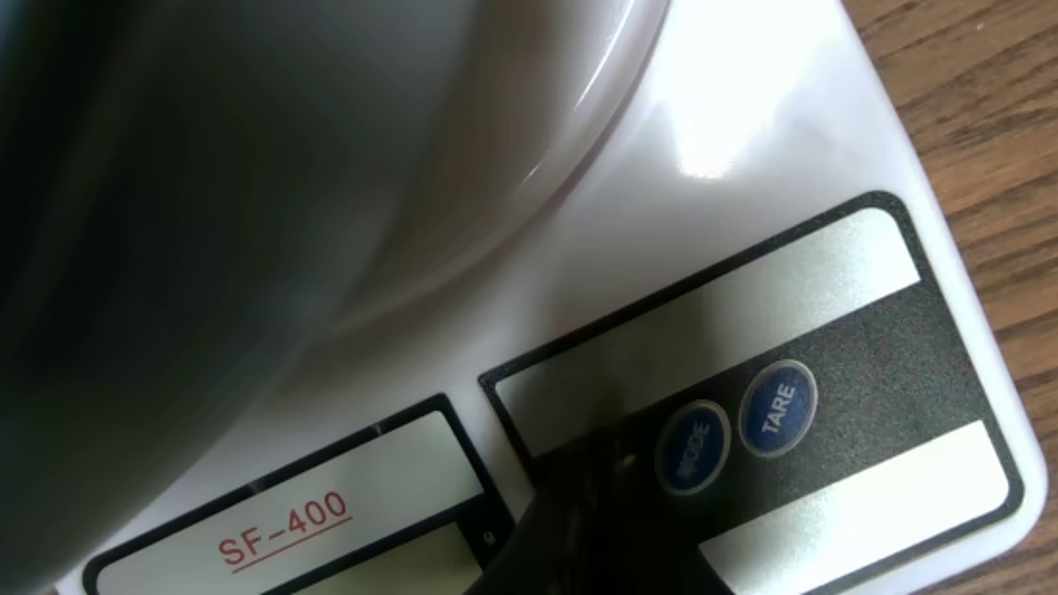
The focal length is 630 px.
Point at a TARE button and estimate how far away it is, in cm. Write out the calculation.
Pixel: (782, 394)
Edge pixels: (755, 454), (801, 363)
Span in pixels = √((801 - 755)² + (454 - 363)²) = 102 px
Actual span ≈ 1.6 cm
Depth = focal length × actual span / span in pixels = 630 × 1.6 / 102 = 9.9 cm
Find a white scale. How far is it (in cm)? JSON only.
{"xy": [692, 260], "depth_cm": 9.2}
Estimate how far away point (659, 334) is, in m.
0.093
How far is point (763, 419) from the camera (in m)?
0.094
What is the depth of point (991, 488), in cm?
9.5
